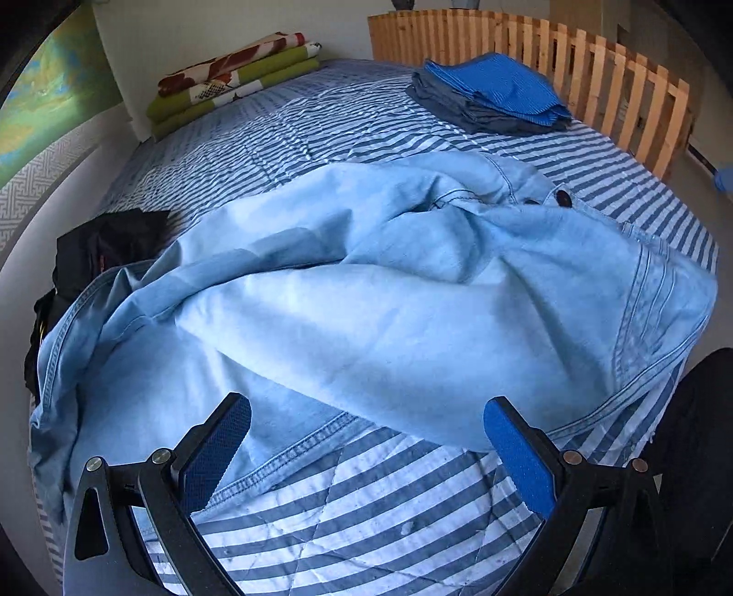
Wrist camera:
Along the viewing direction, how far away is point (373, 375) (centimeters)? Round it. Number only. 18
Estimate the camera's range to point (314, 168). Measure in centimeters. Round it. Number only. 37
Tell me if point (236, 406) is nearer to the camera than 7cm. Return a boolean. False
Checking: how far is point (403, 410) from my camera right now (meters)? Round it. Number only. 0.17
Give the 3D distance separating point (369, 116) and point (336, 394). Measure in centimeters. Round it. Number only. 54
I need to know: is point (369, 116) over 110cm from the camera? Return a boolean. False
